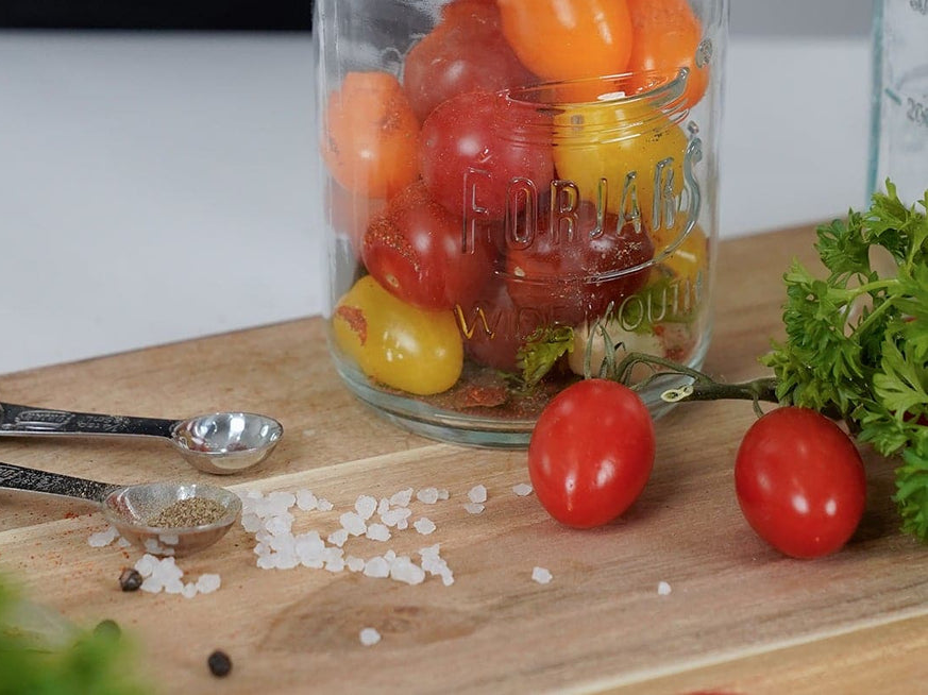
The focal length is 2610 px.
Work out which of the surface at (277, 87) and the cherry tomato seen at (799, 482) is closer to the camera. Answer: cherry tomato seen at (799, 482)
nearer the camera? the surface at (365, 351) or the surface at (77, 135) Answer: surface at (365, 351)
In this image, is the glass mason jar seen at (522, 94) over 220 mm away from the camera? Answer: Yes.
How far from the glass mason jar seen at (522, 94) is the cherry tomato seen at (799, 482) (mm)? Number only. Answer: 88
